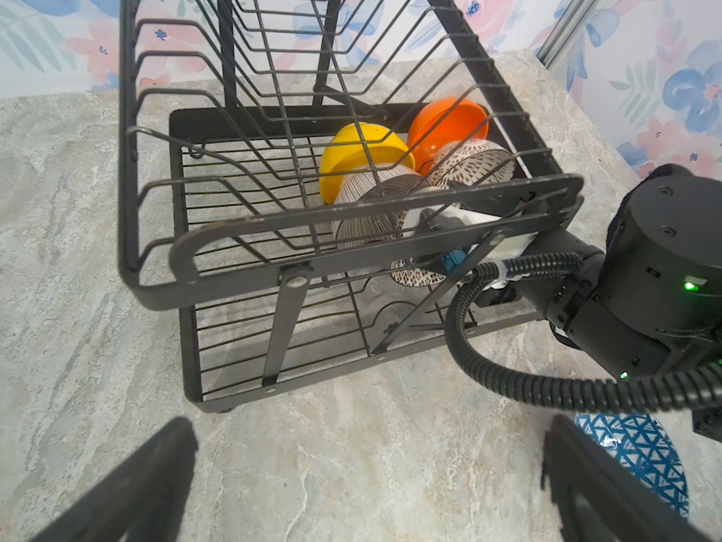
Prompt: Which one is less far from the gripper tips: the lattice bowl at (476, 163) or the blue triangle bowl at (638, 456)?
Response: the lattice bowl

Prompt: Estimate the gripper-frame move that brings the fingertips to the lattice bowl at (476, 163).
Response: right by 4.8 inches; down by 1.2 inches; forward by 12.7 inches

